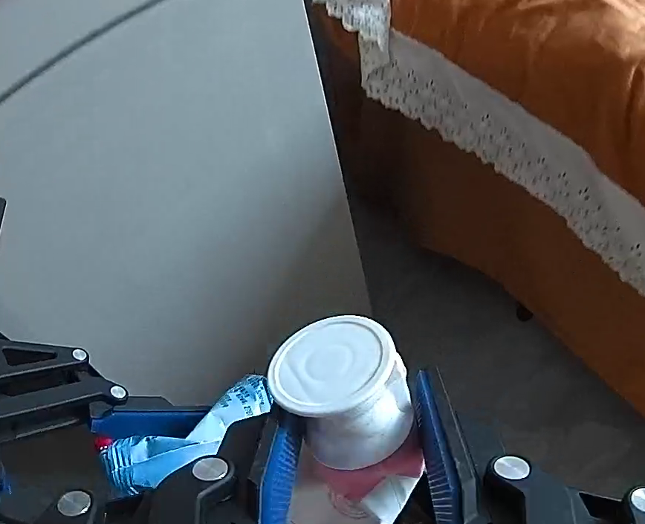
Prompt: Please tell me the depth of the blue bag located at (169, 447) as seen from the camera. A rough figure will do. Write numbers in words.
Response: sixteen centimetres

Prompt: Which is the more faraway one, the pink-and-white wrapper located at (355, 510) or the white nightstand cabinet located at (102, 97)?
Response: the white nightstand cabinet

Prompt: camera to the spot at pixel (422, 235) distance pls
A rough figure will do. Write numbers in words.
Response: sixty-nine centimetres

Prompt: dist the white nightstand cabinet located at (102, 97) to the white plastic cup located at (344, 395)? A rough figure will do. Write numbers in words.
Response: twenty-five centimetres

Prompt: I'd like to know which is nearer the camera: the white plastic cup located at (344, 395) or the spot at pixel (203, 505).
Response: the spot at pixel (203, 505)

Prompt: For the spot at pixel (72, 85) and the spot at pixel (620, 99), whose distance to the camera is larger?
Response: the spot at pixel (620, 99)

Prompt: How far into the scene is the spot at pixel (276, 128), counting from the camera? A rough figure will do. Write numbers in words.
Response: thirty-five centimetres

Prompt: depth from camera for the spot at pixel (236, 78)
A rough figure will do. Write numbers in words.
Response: thirty centimetres

